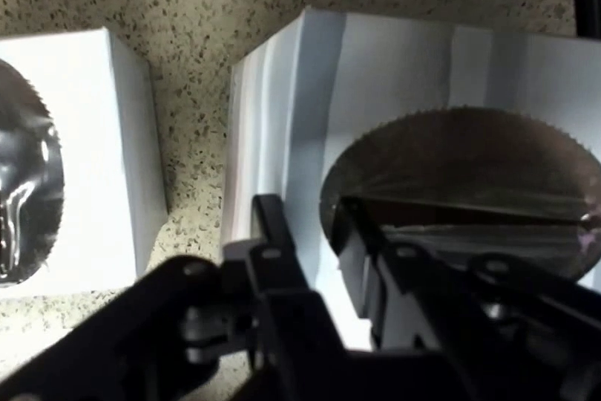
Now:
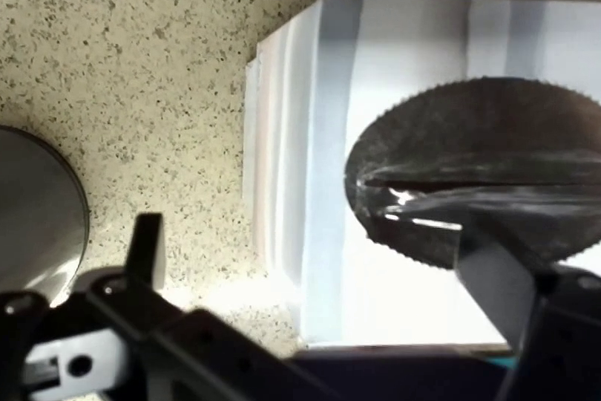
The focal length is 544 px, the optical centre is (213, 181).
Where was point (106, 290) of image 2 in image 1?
on the gripper
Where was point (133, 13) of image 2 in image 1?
out of view
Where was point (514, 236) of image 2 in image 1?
on the gripper
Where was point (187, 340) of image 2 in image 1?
on the gripper
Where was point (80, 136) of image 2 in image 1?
out of view
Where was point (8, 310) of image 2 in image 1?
on the gripper
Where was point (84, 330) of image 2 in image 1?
on the gripper
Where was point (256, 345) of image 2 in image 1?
on the gripper
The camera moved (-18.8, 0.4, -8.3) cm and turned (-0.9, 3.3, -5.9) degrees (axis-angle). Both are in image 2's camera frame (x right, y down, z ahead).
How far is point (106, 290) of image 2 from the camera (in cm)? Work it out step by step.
In image 1: it moves with the camera, so can't triangulate
Depth by eye: about 11.3 cm
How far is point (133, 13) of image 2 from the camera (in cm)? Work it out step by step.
In image 1: out of view, so can't triangulate
Depth by eye: about 41.3 cm
